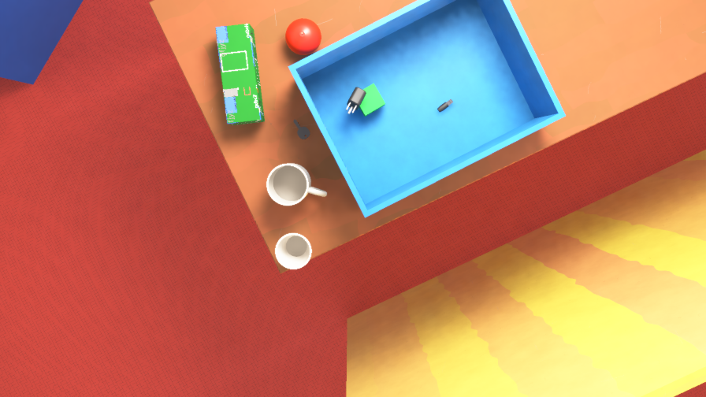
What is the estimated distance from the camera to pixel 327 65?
4.720 feet

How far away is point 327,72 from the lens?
1445mm

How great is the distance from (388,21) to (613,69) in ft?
1.62

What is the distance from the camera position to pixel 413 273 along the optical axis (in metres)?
2.42

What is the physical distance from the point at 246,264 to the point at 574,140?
116.5 cm

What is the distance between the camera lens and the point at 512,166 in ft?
7.88

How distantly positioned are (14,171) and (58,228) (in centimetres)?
23.7

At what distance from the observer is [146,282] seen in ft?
7.93

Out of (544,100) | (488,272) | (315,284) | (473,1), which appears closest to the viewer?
(544,100)

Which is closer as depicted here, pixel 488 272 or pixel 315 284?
pixel 488 272

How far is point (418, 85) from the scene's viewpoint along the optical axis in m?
1.45

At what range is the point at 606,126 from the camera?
2395mm

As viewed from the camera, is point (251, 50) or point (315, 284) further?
point (315, 284)

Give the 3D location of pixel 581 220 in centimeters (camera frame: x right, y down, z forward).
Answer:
(70.8, 6.7, 224.1)

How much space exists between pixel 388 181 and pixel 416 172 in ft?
0.19

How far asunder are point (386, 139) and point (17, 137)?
1500 mm

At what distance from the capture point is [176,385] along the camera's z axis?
2436 millimetres

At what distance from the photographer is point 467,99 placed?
4.755ft

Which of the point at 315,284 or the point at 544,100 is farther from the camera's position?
the point at 315,284

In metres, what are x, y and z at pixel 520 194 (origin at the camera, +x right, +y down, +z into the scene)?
(0.556, -0.014, 2.406)

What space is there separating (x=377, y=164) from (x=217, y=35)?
0.40 metres

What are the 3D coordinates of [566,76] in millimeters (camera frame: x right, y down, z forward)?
(427, -244, 1451)

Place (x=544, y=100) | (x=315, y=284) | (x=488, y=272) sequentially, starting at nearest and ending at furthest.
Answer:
(x=544, y=100), (x=488, y=272), (x=315, y=284)
